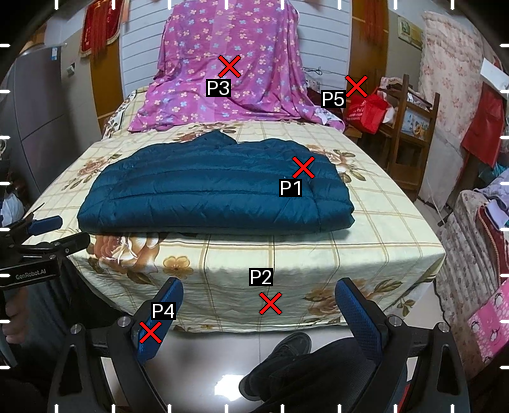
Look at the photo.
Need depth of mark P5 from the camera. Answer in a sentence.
Relative to the camera, mark P5 sits at a depth of 1.095 meters.
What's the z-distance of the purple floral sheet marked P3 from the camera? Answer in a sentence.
In this image, the depth of the purple floral sheet marked P3 is roughly 0.961 meters.
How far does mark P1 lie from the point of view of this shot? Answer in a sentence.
Measured from the camera, mark P1 is 0.383 meters away.
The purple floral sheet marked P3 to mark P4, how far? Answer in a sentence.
The distance separating the purple floral sheet marked P3 and mark P4 is roughly 1.410 meters.
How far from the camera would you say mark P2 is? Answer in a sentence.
The estimated depth of mark P2 from the camera is 0.412 meters.
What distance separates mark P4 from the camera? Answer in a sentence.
Relative to the camera, mark P4 sits at a depth of 0.066 meters.
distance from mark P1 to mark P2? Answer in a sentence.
A straight line from mark P1 to mark P2 would be 0.302 meters long.
